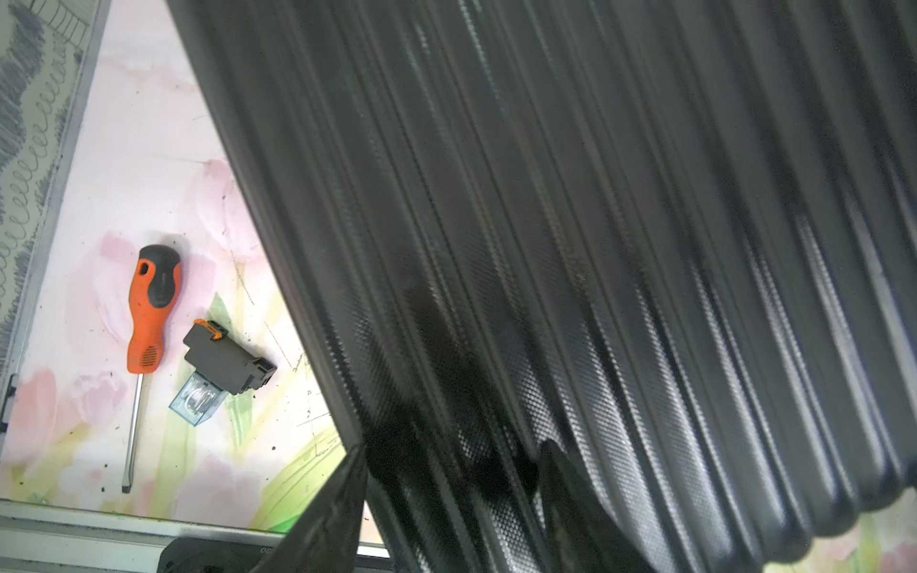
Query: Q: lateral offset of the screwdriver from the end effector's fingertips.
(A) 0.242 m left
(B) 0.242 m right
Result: (A) 0.242 m left
